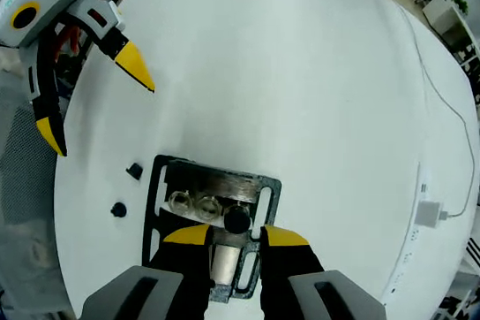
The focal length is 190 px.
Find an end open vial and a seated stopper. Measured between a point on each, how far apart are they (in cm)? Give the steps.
End open vial: at (178, 202), depth ≈ 13.9 cm
Seated stopper: at (236, 219), depth ≈ 12.1 cm
Difference in the image plane ≈ 4.6 cm
Depth difference = 13.9 - 12.1 = 1.8 cm
Straight-line distance = √(difference in the image plane² + depth difference²) = √(4.6² + 1.8²) = 4.9 cm
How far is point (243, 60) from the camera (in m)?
0.210
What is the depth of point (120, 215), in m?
0.173
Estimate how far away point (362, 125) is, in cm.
20.0
